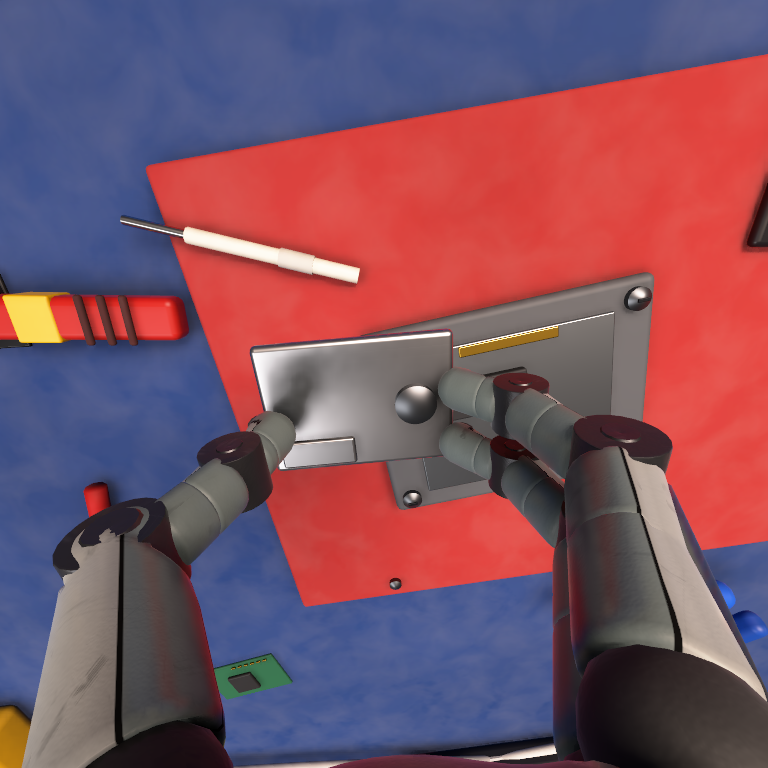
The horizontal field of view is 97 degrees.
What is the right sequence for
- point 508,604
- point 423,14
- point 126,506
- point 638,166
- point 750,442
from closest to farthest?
point 126,506 < point 423,14 < point 638,166 < point 750,442 < point 508,604

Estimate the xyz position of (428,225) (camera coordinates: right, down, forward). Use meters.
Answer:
(0.029, -0.104, 0.219)

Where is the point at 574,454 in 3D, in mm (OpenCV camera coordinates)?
(42, 16, 74)

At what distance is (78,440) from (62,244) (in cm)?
15.8

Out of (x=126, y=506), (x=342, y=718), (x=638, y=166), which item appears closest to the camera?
(x=126, y=506)

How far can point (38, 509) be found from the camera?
1.007ft

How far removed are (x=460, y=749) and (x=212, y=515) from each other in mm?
653

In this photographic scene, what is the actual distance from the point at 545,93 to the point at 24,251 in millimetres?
356

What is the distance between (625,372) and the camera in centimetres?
24.9

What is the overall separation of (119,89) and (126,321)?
5.34 inches

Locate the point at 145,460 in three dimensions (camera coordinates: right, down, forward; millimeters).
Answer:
(-208, 67, 292)

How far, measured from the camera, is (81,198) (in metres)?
0.218

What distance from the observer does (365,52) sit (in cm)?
19.6

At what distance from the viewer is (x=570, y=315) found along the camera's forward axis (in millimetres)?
232

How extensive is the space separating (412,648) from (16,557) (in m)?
0.425

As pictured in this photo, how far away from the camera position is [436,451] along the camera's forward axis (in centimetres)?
14.0

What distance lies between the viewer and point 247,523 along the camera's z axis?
1.054ft

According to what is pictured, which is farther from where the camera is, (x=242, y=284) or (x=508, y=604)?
(x=508, y=604)

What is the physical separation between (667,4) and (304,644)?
61.3 centimetres

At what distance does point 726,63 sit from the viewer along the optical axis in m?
0.193

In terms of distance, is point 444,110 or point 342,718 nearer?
point 444,110

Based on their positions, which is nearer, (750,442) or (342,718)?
(750,442)

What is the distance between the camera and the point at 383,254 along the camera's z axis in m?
0.224
